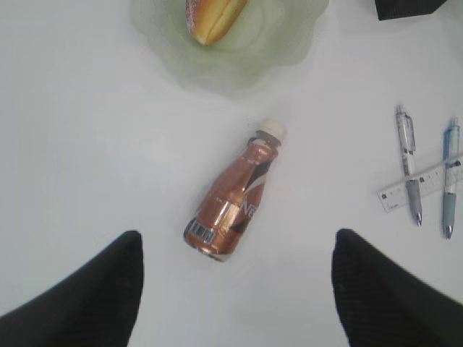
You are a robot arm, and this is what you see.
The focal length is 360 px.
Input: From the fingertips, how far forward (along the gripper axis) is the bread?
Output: 31.6 cm.
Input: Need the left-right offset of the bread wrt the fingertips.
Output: Left 2.7 cm.
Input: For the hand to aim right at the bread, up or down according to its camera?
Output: Up.
